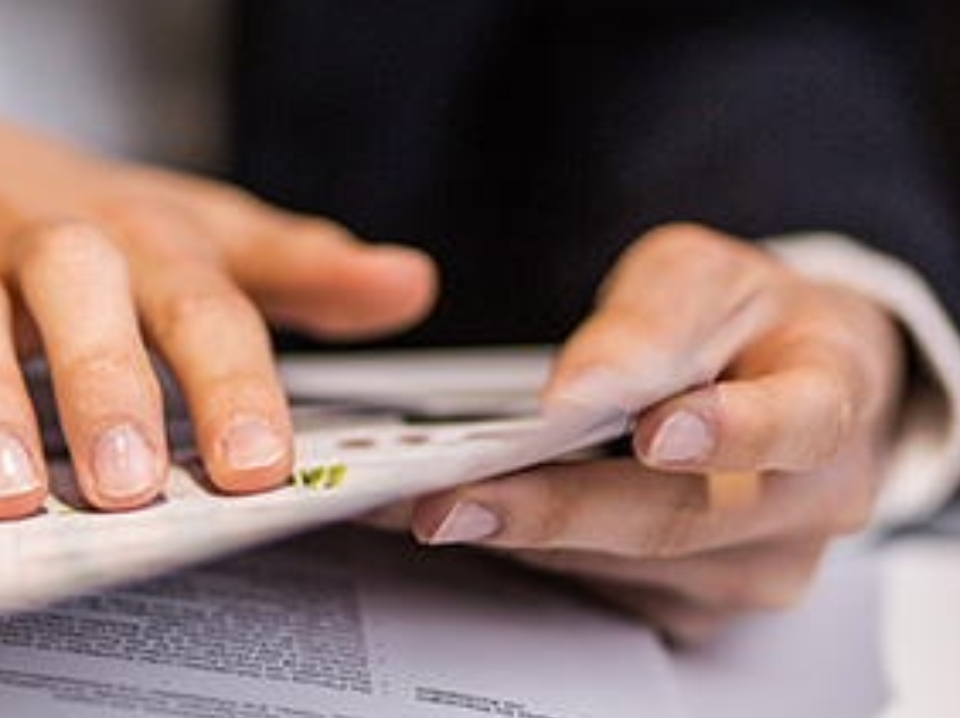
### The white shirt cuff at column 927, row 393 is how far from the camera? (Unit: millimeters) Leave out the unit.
535

